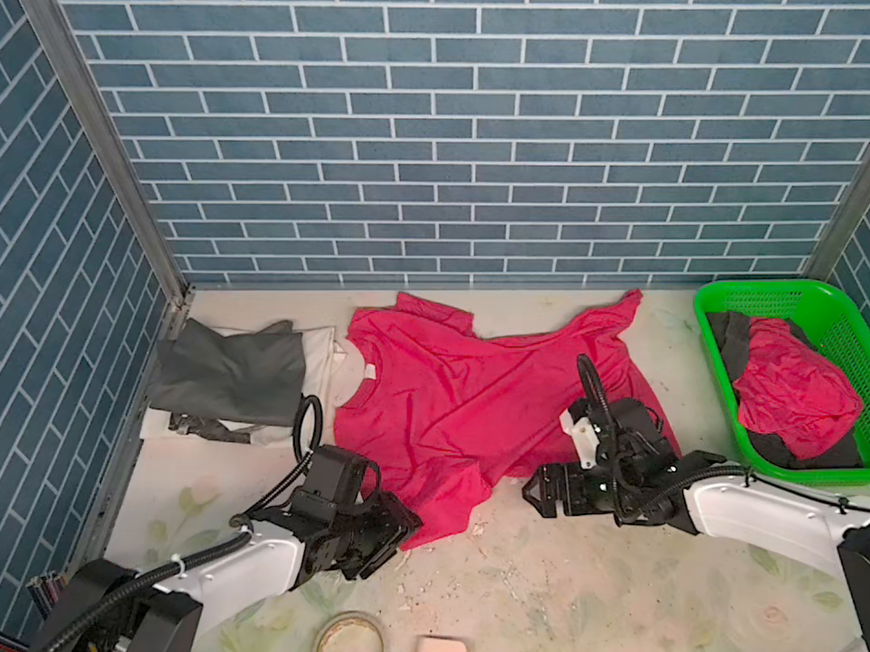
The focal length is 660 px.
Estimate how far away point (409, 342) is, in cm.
112.9
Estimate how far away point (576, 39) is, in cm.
91.3
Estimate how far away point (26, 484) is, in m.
0.846
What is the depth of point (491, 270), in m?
1.251
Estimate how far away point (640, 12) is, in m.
0.886
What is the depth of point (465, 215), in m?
1.149
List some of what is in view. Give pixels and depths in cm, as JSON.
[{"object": "green plastic basket", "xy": [790, 362], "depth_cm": 101.9}, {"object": "tape roll", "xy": [350, 647], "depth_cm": 83.5}]
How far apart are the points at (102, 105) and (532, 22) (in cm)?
63.7
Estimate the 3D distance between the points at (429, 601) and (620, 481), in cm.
33.0
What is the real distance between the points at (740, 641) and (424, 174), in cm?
81.3
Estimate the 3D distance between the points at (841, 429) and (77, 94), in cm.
119.8
